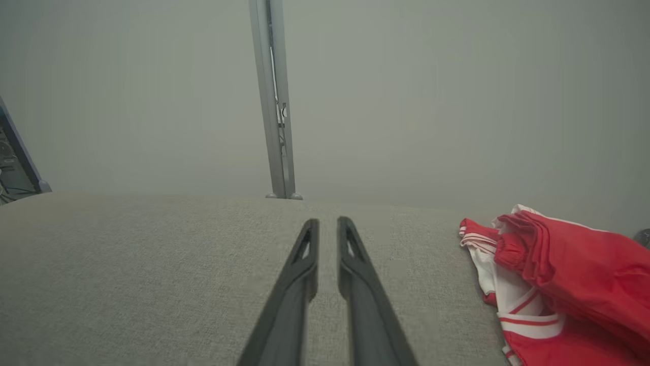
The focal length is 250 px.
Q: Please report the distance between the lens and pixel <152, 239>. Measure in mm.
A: 335 millimeters.
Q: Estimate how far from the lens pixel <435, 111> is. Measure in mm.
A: 599 millimeters.
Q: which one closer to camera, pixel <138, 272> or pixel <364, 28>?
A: Pixel <138, 272>.
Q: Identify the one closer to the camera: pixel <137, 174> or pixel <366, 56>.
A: Pixel <366, 56>.
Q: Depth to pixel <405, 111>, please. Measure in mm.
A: 613 millimeters.
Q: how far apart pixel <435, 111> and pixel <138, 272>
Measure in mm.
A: 648 millimeters.
